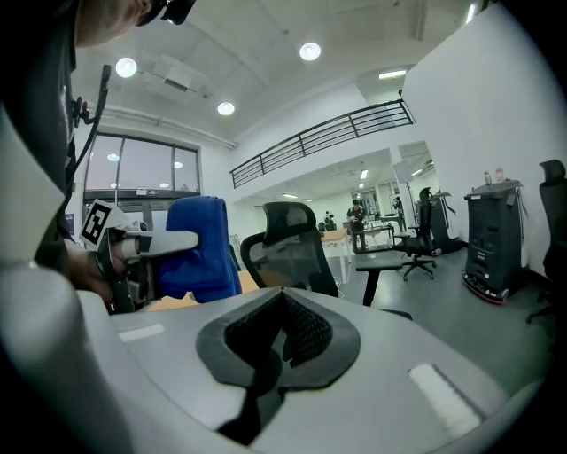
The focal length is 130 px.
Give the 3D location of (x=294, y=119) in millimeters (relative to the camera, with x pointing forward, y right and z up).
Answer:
(3680, 357, 3274)

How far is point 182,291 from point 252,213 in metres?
5.925

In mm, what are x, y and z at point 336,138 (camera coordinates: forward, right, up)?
(3131, 1418, 2219)

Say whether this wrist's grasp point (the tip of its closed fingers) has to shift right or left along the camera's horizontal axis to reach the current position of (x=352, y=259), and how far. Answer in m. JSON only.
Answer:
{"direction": "right", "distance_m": 1.599}

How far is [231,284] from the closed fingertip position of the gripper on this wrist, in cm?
9.7

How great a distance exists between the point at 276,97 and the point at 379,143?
11.070ft

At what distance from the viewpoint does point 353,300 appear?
1436mm

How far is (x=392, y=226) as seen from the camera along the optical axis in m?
2.602

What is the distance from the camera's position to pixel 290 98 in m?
3.406

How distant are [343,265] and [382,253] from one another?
1.526 metres

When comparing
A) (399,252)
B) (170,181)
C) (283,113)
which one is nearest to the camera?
(399,252)

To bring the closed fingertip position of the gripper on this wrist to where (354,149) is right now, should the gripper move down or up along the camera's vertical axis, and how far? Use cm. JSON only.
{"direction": "up", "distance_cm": 182.9}

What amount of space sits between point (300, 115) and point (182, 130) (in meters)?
3.902

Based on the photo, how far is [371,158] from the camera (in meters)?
3.038

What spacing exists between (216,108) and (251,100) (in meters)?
1.188

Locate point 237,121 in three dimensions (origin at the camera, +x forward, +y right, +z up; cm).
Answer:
(419.0, -170.2, 371.6)

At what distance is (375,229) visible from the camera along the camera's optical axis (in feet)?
9.244

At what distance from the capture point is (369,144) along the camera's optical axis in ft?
8.664

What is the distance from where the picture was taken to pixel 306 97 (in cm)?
332.9

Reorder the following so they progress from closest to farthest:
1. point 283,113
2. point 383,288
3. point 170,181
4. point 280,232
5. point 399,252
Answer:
point 280,232, point 383,288, point 399,252, point 170,181, point 283,113

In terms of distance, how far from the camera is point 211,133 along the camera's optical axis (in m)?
4.090

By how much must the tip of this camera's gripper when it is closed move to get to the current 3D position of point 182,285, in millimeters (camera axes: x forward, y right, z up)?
(27, -119, -27)

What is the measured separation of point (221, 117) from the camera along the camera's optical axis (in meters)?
3.821

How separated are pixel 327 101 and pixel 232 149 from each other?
13.404 ft

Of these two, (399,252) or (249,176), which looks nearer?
(399,252)

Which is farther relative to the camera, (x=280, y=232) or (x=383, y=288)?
(x=383, y=288)

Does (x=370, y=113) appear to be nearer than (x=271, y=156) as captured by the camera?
Yes
